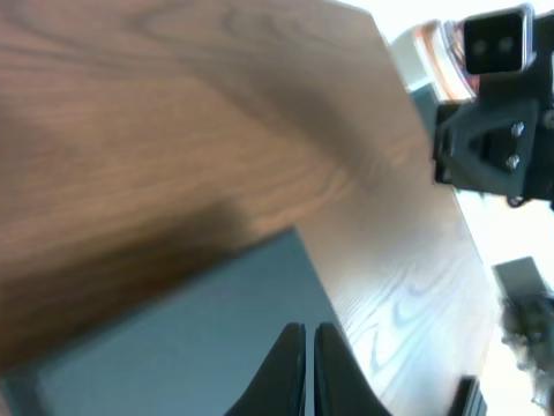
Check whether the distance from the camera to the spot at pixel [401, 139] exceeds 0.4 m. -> yes
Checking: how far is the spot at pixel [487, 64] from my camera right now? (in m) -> ~0.26 m
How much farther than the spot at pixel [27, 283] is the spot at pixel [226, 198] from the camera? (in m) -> ~0.14 m
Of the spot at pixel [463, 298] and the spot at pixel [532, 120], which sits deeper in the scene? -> the spot at pixel [463, 298]
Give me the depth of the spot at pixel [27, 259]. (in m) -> ~0.26 m
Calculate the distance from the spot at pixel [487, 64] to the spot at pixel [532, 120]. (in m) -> ~0.05 m
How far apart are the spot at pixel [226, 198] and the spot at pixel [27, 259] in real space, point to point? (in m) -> ~0.18 m
